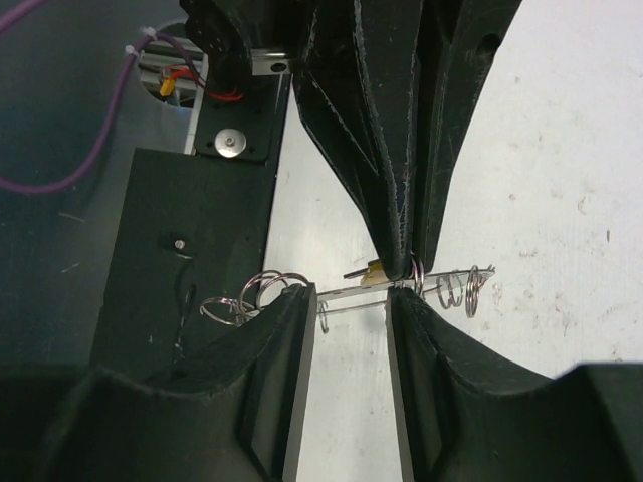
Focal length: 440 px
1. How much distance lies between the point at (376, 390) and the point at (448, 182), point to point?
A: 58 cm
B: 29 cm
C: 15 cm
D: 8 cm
B
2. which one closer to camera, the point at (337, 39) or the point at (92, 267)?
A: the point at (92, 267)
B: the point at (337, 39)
B
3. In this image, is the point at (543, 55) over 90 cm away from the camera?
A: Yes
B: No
B
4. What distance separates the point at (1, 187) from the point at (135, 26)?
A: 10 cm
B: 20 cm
B
